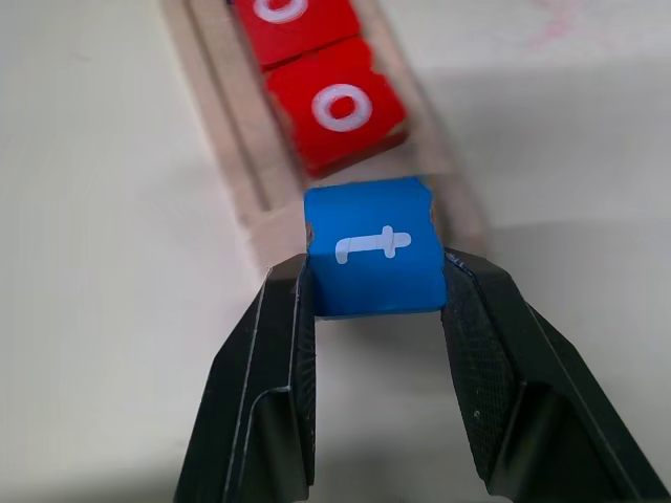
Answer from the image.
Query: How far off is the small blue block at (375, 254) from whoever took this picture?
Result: 3.6 in
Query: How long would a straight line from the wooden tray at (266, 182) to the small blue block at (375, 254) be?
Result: 2.1 in
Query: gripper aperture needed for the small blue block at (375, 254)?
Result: 1.2 in
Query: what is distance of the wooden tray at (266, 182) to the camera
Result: 5.1 in
